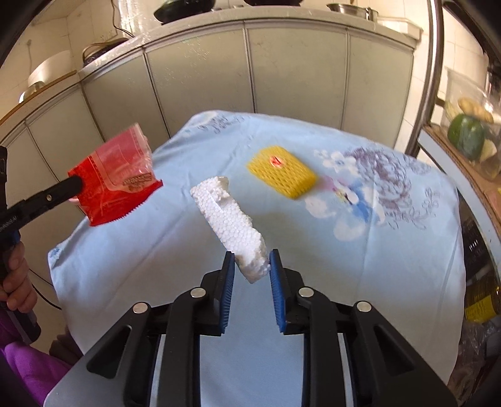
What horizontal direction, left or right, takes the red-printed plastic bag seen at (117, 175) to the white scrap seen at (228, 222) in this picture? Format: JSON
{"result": "right"}
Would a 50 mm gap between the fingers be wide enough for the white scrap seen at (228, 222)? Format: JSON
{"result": true}
